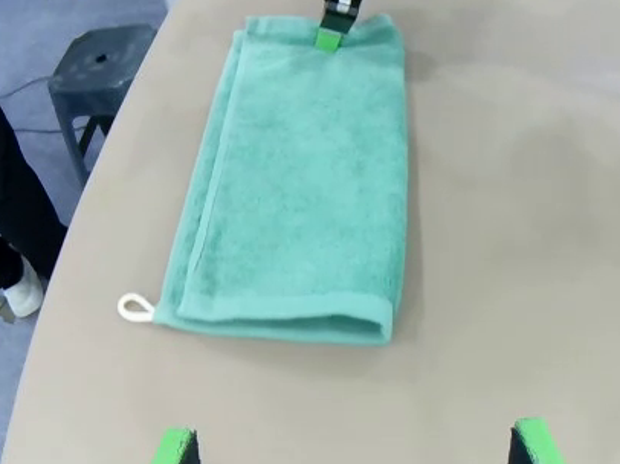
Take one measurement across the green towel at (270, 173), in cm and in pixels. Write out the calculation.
Actual size ≈ 17.5 cm
Edges: (196, 167), (406, 184)
Size in pixels = √((406 − 196)² + (184 − 167)²) = 211 px
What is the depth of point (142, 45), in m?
1.245
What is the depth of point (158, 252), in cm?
41.2
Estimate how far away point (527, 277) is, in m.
0.403
